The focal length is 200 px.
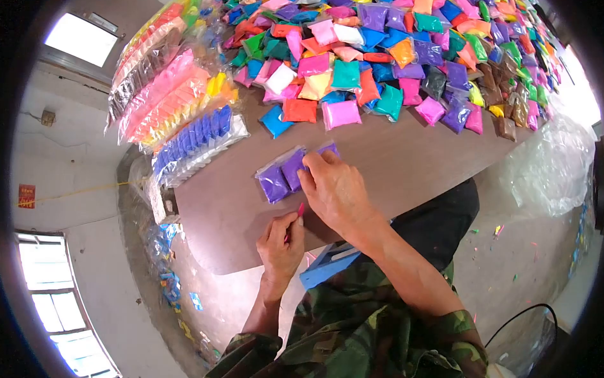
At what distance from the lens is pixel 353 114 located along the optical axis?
1.085 ft

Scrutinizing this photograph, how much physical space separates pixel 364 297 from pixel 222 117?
452 millimetres

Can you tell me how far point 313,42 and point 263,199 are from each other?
0.34 metres

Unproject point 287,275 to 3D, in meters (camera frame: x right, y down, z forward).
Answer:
(-0.027, 0.156, 0.328)

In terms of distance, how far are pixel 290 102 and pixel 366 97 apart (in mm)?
151

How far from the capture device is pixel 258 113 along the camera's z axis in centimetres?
41.1

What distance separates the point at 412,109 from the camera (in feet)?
1.02

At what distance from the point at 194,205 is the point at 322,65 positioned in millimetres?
439

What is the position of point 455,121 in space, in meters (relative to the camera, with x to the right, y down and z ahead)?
(0.292, -0.127, 0.271)

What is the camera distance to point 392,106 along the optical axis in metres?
0.31

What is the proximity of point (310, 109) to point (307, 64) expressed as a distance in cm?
9.2

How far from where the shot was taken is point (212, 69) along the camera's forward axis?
0.33 meters

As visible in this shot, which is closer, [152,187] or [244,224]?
[244,224]

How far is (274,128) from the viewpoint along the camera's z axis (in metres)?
0.38

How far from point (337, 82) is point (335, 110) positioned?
0.05 metres

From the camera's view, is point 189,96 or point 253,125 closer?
point 189,96

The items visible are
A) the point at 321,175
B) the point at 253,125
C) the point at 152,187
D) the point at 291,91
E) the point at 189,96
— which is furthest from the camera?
the point at 152,187

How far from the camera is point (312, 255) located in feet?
3.37

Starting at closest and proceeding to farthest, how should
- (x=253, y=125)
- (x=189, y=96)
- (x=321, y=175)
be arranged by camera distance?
(x=321, y=175) < (x=189, y=96) < (x=253, y=125)

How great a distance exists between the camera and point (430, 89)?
28.0 centimetres

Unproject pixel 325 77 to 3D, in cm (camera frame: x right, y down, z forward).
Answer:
(4.1, -20.2, 31.3)

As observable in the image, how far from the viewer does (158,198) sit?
3.743 feet

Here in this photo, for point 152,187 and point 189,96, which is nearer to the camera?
point 189,96
